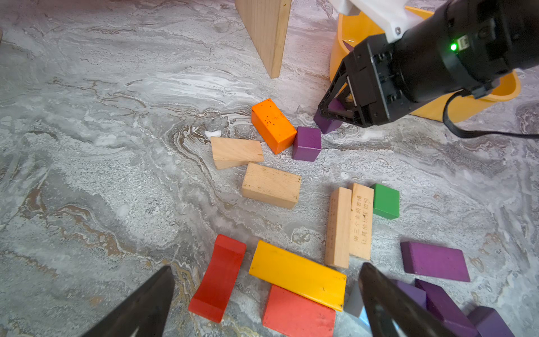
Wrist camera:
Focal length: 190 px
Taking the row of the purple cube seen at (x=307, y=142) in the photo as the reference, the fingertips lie below it.
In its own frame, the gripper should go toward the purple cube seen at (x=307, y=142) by 4.8 centimeters to the right and 1.0 centimeters up.
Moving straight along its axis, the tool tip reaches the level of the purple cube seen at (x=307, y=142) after 14.9 centimeters.
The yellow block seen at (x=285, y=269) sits 9.5 centimeters from the gripper's fingertips.
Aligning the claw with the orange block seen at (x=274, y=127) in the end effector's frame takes 0.8 centimeters to the right and 2.3 centimeters up.
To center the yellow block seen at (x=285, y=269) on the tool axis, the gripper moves 1.7 centimeters to the right and 7.5 centimeters down.
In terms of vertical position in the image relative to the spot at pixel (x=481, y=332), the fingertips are further up.
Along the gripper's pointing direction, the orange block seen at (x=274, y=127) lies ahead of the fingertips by 16.2 centimeters.
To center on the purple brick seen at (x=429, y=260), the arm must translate right.
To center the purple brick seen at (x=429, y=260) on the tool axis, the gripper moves 16.9 centimeters to the right and 8.4 centimeters down.
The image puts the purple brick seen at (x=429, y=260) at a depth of 19.7 centimeters.
